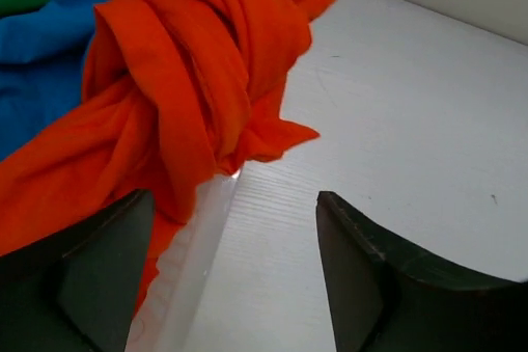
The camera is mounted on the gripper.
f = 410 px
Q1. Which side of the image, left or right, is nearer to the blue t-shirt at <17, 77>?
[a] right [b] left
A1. [b] left

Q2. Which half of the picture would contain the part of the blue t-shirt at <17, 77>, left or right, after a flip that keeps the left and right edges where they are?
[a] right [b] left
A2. [b] left

